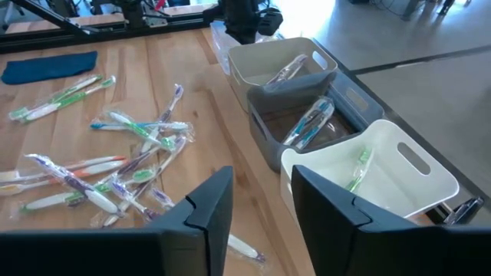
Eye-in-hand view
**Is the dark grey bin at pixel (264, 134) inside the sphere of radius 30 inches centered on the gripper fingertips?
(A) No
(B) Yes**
B

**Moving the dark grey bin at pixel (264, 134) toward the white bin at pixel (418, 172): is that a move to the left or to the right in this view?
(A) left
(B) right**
B

